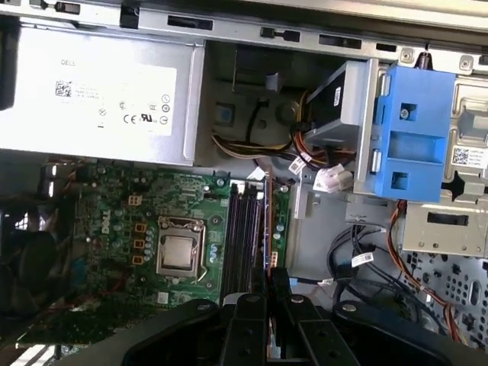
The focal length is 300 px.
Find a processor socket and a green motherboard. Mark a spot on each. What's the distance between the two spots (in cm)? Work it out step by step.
Processor socket: at (181, 234), depth ≈ 33.6 cm
Green motherboard: at (151, 225), depth ≈ 33.7 cm
Difference across the image ≈ 3.6 cm
Depth difference = 33.7 - 33.6 = 0.1 cm
Straight-line distance = √(difference across the image² + depth difference²) = √(3.6² + 0.1²) = 3.6 cm
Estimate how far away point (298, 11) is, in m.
0.18
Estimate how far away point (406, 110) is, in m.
0.19
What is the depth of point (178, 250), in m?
0.34
